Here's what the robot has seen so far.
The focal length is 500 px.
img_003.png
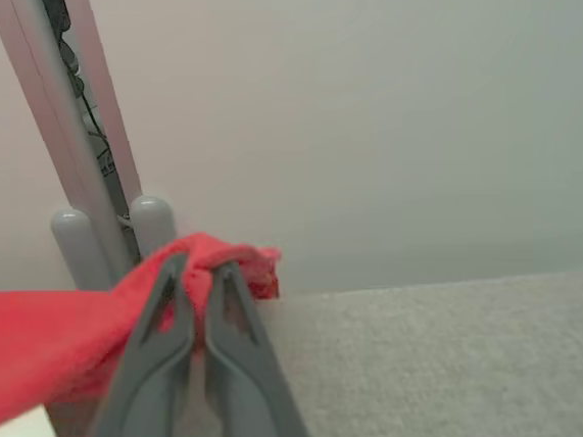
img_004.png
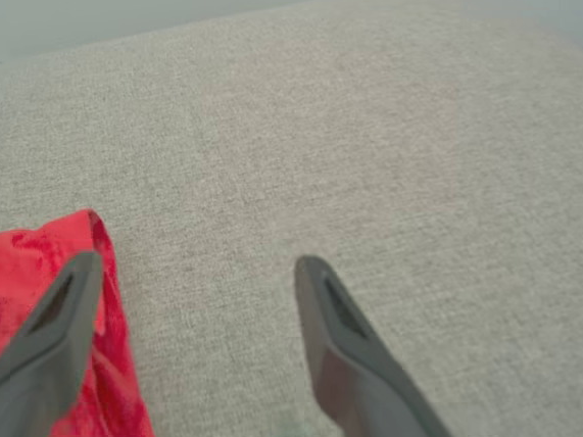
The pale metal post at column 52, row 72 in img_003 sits 38.4 cm from the camera.
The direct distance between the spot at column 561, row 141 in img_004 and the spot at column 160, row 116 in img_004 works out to 18.7 cm.
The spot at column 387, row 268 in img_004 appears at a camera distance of 18.6 cm.
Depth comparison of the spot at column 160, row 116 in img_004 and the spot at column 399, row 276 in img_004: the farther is the spot at column 160, row 116 in img_004.
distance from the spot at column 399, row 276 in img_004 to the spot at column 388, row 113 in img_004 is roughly 10.3 cm
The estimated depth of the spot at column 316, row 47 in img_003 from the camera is 39.8 cm.
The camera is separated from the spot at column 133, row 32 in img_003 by 37.3 cm.
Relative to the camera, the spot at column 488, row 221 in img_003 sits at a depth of 51.5 cm.
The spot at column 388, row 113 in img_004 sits 25.8 cm from the camera.
